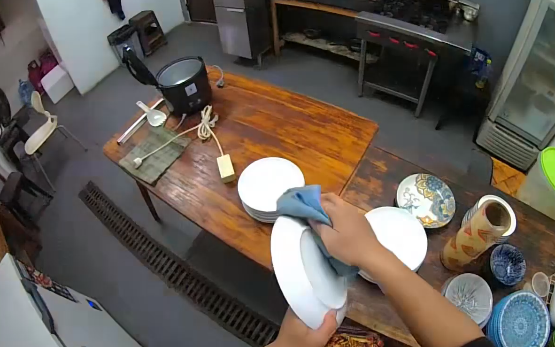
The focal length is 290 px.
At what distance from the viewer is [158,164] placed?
1198 mm

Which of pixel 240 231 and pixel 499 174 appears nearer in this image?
pixel 240 231

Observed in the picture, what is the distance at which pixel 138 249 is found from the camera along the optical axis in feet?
6.07

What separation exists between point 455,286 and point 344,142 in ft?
2.43

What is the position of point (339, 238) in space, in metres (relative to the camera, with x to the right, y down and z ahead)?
(0.094, 0.101, 0.435)

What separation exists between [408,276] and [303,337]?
183 millimetres

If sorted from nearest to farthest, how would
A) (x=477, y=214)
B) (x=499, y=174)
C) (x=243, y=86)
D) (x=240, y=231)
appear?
(x=477, y=214) → (x=240, y=231) → (x=499, y=174) → (x=243, y=86)

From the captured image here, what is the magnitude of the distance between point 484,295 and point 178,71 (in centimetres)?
158.3

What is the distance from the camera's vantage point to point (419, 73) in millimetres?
2044

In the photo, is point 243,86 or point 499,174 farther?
point 243,86

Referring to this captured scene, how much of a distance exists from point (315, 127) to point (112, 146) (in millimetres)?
1062

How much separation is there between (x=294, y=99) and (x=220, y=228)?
2.477 feet

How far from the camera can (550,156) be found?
2.769ft

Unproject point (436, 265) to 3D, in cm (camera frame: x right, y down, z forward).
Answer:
(52.2, 30.9, 82.5)

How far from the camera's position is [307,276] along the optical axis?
0.41 meters

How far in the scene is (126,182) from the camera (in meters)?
2.10

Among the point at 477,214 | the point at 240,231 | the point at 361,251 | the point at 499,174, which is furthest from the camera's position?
the point at 499,174

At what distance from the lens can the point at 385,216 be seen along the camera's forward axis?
32.41 inches

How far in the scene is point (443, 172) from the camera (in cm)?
108.2

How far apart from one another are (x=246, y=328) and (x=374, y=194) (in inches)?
41.67

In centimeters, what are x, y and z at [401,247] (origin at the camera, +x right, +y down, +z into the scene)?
(34.7, 21.0, 74.9)

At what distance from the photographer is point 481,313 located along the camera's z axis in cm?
64.9
